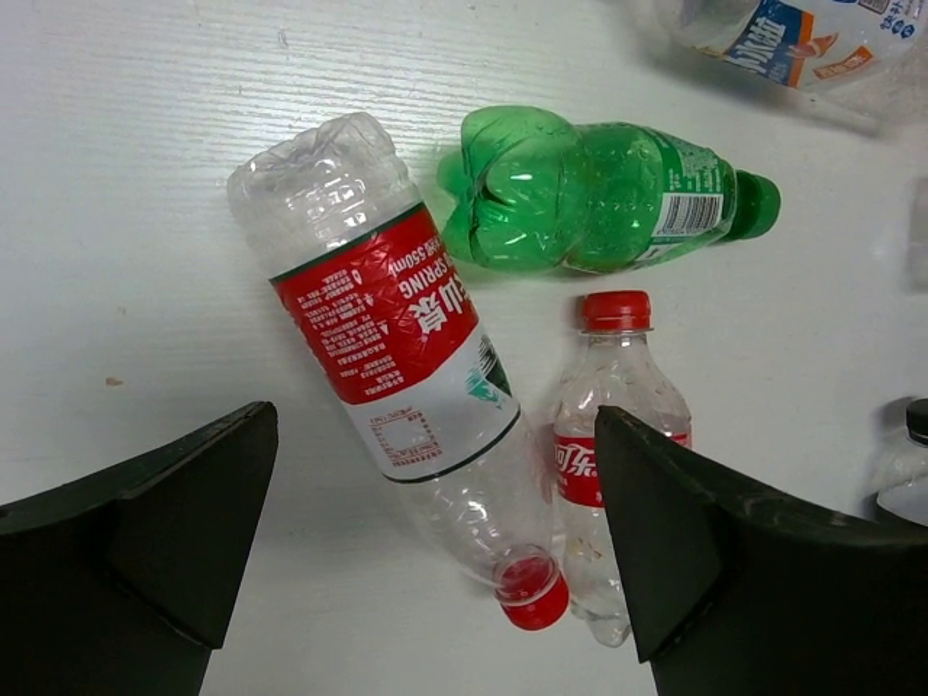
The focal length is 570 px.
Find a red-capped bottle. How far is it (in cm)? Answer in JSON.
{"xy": [616, 373], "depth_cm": 25.0}
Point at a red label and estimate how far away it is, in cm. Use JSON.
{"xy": [382, 308], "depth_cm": 19.0}
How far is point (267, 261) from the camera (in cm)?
19.2
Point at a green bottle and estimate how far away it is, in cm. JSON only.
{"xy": [611, 196], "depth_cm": 20.4}
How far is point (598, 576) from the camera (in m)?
0.254
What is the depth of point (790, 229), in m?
0.297
